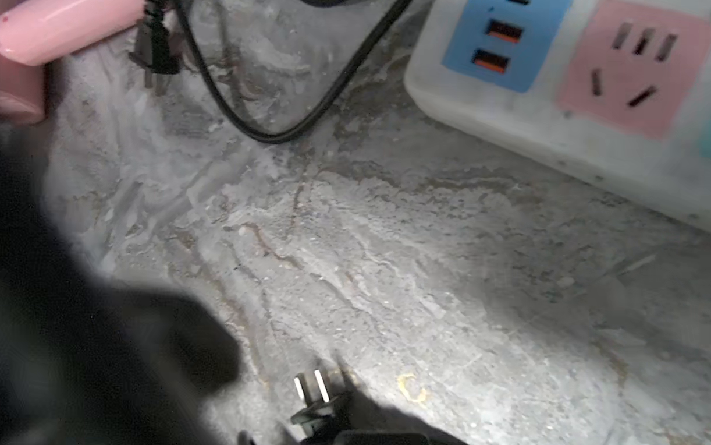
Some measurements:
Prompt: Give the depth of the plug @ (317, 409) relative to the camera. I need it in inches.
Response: 6.8 inches

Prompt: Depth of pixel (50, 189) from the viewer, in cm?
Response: 32.1 centimeters

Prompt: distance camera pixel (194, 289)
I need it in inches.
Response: 9.4 inches

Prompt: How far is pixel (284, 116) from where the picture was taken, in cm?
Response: 21.9 centimeters

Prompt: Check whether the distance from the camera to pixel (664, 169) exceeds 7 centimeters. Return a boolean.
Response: True

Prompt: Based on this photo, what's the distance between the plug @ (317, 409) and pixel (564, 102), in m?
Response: 0.150 meters

